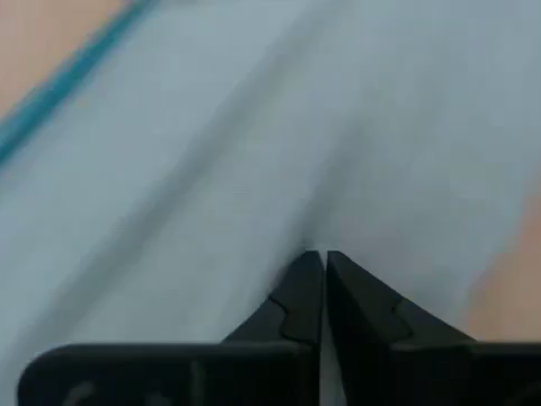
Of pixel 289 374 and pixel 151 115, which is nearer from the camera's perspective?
pixel 289 374

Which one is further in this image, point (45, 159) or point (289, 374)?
point (45, 159)

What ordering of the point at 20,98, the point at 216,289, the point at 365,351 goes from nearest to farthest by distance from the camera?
the point at 365,351 < the point at 216,289 < the point at 20,98

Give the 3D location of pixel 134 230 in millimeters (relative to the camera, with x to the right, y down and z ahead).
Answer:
(-44, 9, 121)

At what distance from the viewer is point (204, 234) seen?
0.12 m

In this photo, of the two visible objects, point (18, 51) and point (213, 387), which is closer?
point (213, 387)

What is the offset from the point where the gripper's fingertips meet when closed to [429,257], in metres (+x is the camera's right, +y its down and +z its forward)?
(0.035, -0.002, 0.006)

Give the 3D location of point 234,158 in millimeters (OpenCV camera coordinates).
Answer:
(-12, -15, 128)

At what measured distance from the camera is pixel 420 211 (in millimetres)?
120

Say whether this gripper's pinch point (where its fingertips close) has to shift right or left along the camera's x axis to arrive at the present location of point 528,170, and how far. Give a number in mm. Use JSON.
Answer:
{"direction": "right", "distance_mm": 75}

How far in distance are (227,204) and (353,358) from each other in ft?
0.21

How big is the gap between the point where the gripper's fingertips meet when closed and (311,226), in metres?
0.02

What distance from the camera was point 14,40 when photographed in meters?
0.15

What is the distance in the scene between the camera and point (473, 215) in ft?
0.39

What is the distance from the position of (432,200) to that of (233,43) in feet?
0.31

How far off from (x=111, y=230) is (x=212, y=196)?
0.03m

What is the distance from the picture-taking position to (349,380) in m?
0.08

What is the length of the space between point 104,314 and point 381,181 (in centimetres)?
9.9

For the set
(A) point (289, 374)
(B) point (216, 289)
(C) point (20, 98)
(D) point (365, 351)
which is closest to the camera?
(A) point (289, 374)

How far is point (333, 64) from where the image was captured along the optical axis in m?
0.14

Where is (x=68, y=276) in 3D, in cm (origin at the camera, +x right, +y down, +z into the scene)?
(-6.3, 2.3, 11.7)

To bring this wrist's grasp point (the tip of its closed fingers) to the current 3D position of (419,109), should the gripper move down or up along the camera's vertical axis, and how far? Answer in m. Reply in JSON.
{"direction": "up", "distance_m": 0.054}

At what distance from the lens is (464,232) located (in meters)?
0.12

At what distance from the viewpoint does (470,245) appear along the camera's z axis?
4.55 inches

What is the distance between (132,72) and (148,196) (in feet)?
0.17

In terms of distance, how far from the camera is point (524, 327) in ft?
0.35

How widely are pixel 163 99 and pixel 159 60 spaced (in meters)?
0.02
